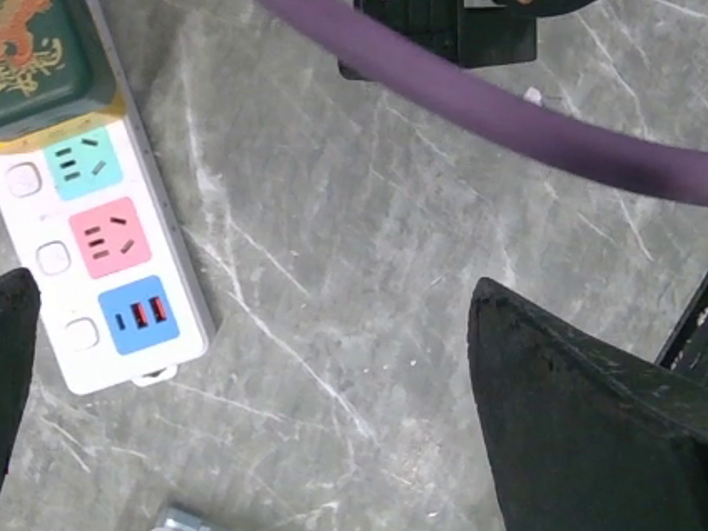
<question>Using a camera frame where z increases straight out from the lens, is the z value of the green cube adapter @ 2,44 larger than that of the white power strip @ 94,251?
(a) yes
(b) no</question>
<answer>(b)</answer>
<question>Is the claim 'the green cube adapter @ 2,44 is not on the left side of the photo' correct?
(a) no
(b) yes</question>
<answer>(a)</answer>
